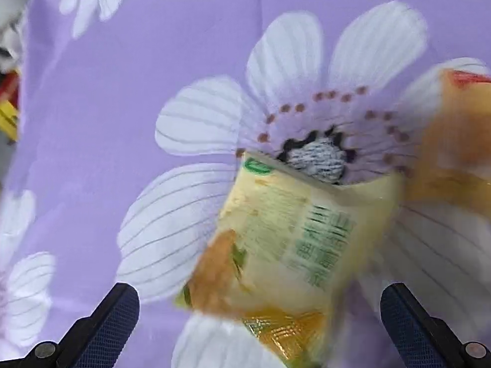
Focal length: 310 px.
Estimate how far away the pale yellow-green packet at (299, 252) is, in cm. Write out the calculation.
Physical size ≈ 6.6 cm
Endpoints: (219, 214), (355, 279)
Size in the image = √((355 − 219)² + (279 − 214)²) = 151 px
Depth = focal length × physical size / size in the image = 310 × 6.6 / 151 = 13.5 cm
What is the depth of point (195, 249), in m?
0.161
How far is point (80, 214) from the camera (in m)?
0.199
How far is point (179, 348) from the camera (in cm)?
14.2
